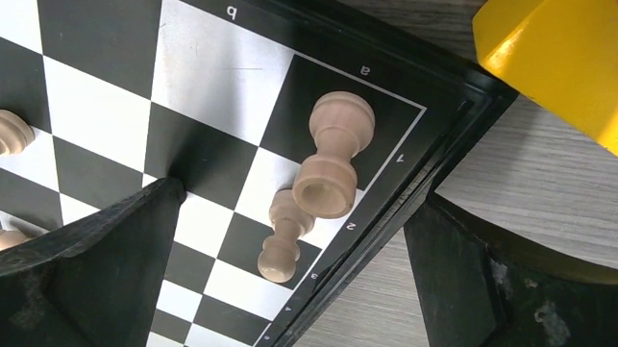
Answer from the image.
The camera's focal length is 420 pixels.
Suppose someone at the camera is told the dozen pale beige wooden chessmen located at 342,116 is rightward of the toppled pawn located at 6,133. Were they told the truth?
Yes.
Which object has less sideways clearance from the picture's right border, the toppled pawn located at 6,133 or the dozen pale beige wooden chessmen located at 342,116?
The dozen pale beige wooden chessmen.
